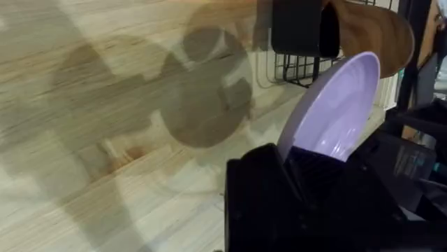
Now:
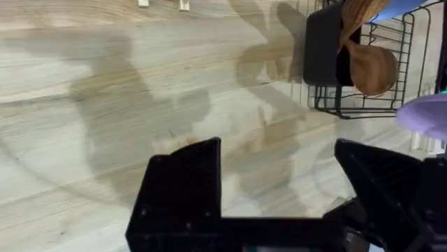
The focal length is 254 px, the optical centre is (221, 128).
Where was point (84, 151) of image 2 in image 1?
out of view
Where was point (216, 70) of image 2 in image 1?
[156, 45]
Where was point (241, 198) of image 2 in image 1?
[207, 201]
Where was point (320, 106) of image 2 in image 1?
[288, 76]
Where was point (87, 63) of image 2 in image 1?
out of view
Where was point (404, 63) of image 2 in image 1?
hidden
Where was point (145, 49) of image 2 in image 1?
[26, 22]
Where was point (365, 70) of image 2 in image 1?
[363, 41]
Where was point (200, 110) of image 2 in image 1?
[139, 108]
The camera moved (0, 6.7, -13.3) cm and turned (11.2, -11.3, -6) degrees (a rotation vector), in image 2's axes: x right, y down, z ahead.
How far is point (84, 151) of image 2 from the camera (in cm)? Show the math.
In image 1: out of view, so can't triangulate
Estimated depth ≈ 40.7 cm
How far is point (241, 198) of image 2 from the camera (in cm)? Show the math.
In image 1: (207, 201)
Lens distortion: small
Corrected for the turn = (207, 201) rotated by (-11.2, 11.3, 6) degrees = (247, 260)
Disparity in y = 260 − 198 = 62 px
Pixels from centre = 260 − 128 = 132 px
Depth = (focal length × move down − pixels from centre × move ahead) ÷ disparity = (254 × 6.7 − 132 × (-13.3)) ÷ 62 = (1701.8 − (-1755.6)) ÷ 62 = 3457.4 ÷ 62 = 55.8 cm
